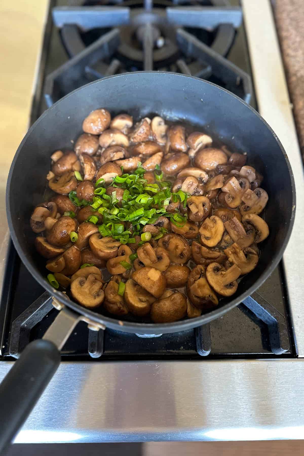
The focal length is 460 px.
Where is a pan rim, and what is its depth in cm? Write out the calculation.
Location: (133, 324)
Edges: (14, 246), (292, 226)
Size in pixels = √((292 - 14)² + (246 - 226)²) = 279 px
Real size ≈ 24.5 cm
Depth = focal length × real size / size in pixels = 460 × 24.5 / 279 = 40.4 cm
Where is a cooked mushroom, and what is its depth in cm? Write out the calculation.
Location: (200, 289)
Edges: (193, 267), (207, 309)
Size in pixels = √((207 - 193)² + (309 - 267)²) = 44 px
Real size ≈ 4.7 cm
Depth = focal length × real size / size in pixels = 460 × 4.7 / 44 = 49.1 cm
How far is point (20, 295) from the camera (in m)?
0.53
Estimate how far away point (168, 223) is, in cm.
54.0
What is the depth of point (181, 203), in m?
0.55
